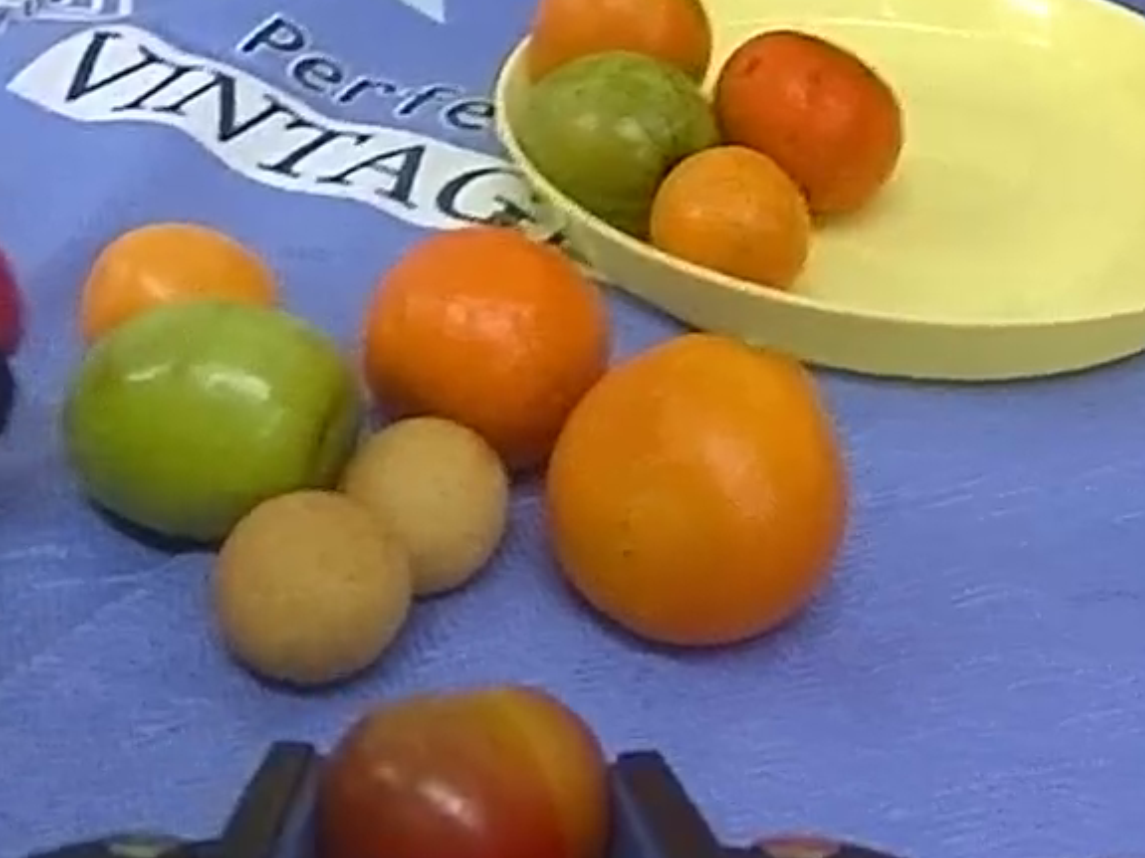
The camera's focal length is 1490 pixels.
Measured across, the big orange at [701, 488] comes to 4.2 centimetres.
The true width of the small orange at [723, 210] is 3.0 centimetres.
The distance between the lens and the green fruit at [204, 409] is 21.0 centimetres.
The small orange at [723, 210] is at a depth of 27.1 centimetres.
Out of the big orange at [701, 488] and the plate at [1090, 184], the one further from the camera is the plate.
